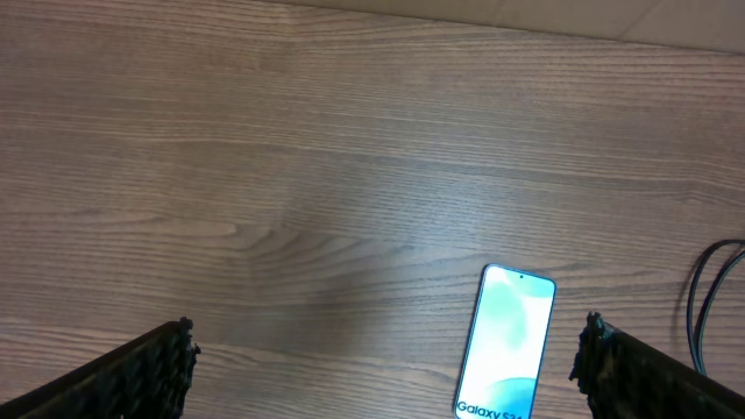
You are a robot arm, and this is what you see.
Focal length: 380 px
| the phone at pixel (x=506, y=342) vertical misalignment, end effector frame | Down by 21.4 cm |
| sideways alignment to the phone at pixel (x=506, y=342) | Right by 13.4 cm |
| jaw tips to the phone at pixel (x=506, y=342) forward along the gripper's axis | 21.1 cm |
